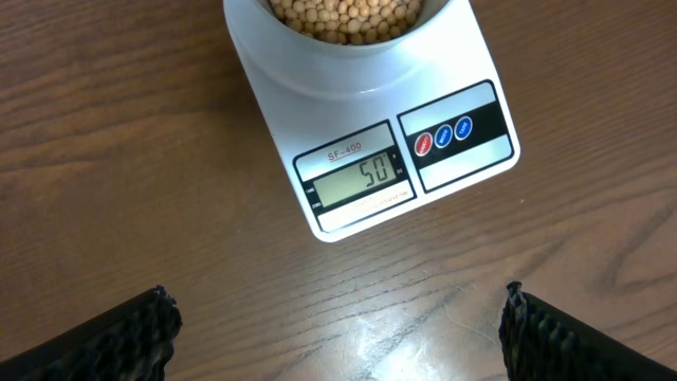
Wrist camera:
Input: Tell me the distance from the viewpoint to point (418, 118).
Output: Approximately 223 mm.
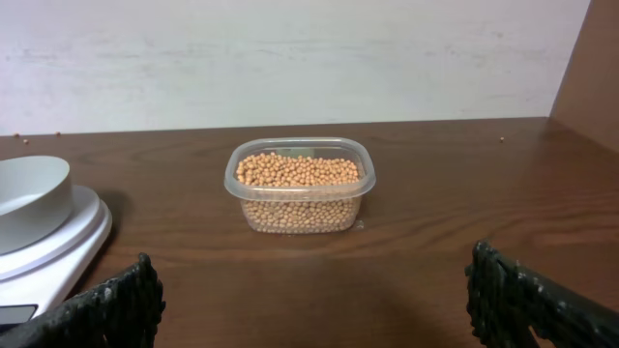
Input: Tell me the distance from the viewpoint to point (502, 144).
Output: Approximately 535 mm.
